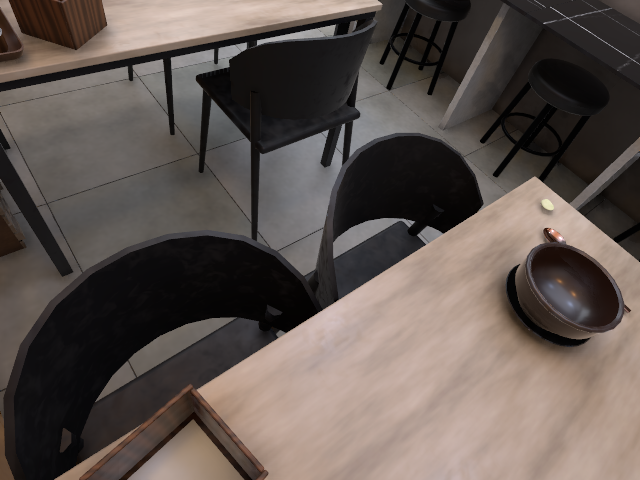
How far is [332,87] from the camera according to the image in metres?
1.16

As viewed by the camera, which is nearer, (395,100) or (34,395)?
(34,395)

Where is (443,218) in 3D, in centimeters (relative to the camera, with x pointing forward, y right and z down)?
(102.4, 31.2, -5.4)

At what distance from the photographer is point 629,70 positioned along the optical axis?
57.23 inches

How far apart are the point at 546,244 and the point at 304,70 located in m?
0.72

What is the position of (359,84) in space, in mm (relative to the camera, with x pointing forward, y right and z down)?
(2329, 227, -892)

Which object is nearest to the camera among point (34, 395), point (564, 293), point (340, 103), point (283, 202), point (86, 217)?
point (34, 395)

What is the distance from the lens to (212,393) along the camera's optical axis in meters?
0.53

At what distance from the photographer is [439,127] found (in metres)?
2.23

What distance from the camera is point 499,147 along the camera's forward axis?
2234 mm

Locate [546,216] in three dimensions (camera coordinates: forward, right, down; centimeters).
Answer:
(86.4, 48.2, -5.0)

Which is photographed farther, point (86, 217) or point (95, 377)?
point (86, 217)

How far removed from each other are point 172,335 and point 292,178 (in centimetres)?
84.1

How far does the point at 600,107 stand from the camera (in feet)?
5.63

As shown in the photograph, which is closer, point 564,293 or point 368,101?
point 564,293

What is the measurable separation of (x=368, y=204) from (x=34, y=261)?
45.04 inches

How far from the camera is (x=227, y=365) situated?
0.83m

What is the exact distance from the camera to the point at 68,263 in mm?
1311

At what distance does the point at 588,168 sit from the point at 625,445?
6.429 ft

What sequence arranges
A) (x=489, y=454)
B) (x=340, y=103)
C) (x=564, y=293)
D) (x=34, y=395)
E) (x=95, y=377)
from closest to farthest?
(x=34, y=395) < (x=489, y=454) < (x=95, y=377) < (x=564, y=293) < (x=340, y=103)

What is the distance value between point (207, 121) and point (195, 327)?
0.74m

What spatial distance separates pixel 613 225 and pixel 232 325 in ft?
6.68

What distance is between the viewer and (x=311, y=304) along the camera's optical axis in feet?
2.30
